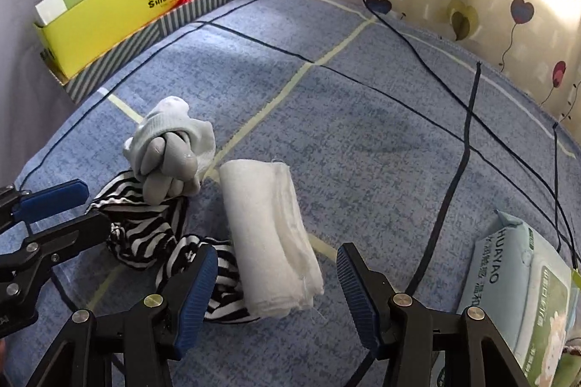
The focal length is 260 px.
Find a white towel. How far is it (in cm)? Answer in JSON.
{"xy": [279, 271], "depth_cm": 12.6}
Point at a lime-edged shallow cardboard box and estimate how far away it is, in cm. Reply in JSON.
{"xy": [111, 14], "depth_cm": 26.3}
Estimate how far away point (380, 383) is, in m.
0.119
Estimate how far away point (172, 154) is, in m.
0.136
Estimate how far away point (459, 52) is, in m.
0.274
